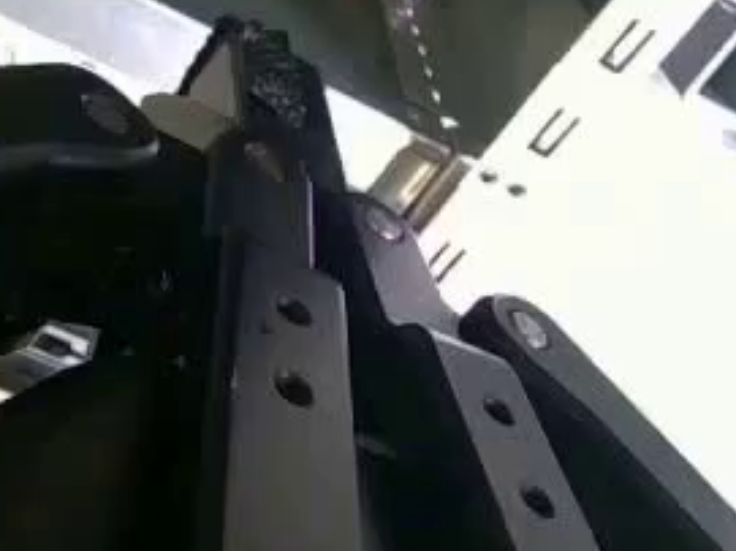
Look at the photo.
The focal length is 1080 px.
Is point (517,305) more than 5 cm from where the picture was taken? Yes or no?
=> yes
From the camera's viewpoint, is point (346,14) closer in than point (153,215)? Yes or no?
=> no
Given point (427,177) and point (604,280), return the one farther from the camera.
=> point (604,280)
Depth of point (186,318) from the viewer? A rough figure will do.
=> 9 cm
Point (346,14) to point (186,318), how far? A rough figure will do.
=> 18 cm
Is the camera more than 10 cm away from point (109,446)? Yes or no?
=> no
